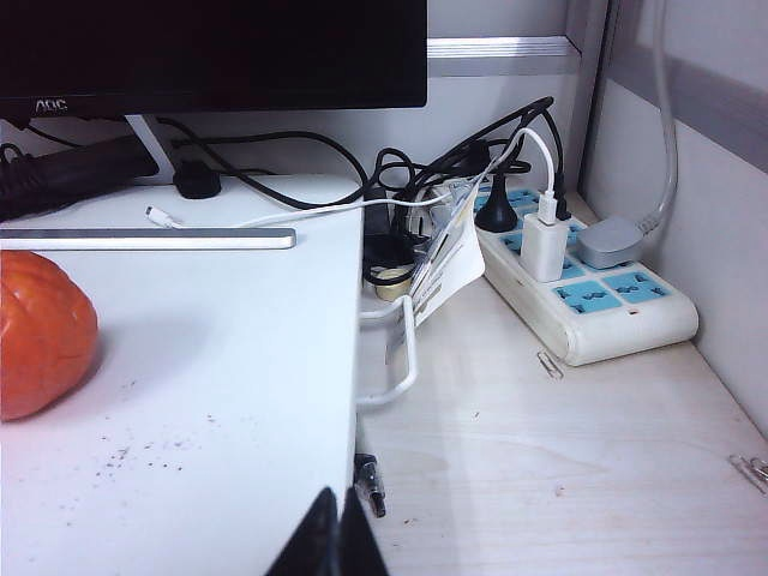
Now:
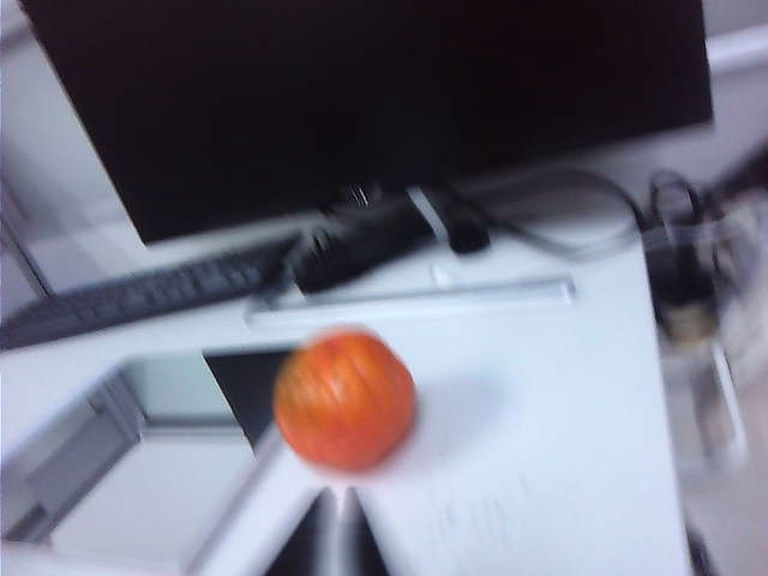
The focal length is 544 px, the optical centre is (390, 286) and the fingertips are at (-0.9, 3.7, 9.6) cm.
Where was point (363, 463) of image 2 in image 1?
[24, 410]
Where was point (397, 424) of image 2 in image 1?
[72, 366]
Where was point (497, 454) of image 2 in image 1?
[185, 393]
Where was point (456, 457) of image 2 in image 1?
[139, 398]
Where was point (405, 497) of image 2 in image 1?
[73, 442]
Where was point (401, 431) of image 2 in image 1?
[77, 374]
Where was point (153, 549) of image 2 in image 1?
out of view
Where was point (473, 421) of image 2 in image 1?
[165, 363]
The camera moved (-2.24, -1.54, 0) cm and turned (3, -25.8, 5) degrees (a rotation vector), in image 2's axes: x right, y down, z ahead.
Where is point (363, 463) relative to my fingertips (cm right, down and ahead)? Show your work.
Match in image 1: (24, 410)
Lens distortion: small
With the camera's turn undone = (24, 410) rotated by (-3, 25.8, -5) degrees = (320, 435)
Shift in x = 320 - 363 = -43 px
Pixels from centre = 320 - 390 = -70 px
Depth = (focal length × move right - pixels from centre × move ahead) / shift = (544 × (-2.24) - (-70) × 0) / (-43) = (-1218.56 - 0) / (-43) = -1218.56 / (-43) = 28.3 cm
Right of the camera = (x - centre x) × depth / focal length = (363 - 390) × 28.3 / 544 = -1.4 cm
Down from the camera = (y - centre y) × depth / focal length = (463 - 286) × 28.3 / 544 = 9.2 cm
Offset = (right, down, depth) - fingertips = (-1.4, 9.2, 28.3) - (-0.9, 3.7, 9.6) = (-0.5, 5.5, 18.7) cm
Would closing now pinch that exact spot? no
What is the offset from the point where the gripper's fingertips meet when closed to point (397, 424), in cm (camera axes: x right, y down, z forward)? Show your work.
Match in image 1: (72, 366)
Lens distortion: small
With the camera's turn undone = (72, 366) rotated by (-3, 25.8, -5) degrees = (353, 397)
Shift in x = 353 - 397 = -44 px
Pixels from centre = 353 - 390 = -37 px
Depth = (focal length × move right - pixels from centre × move ahead) / shift = (544 × (-2.24) - (-37) × 0) / (-44) = (-1218.56 - 0) / (-44) = -1218.56 / (-44) = 27.7 cm
Right of the camera = (x - centre x) × depth / focal length = (397 - 390) × 27.7 / 544 = 0.4 cm
Down from the camera = (y - centre y) × depth / focal length = (424 - 286) × 27.7 / 544 = 7.0 cm
Offset = (right, down, depth) - fingertips = (0.4, 7.0, 27.7) - (-0.9, 3.7, 9.6) = (1.3, 3.3, 18.1) cm
Would closing now pinch that exact spot? no
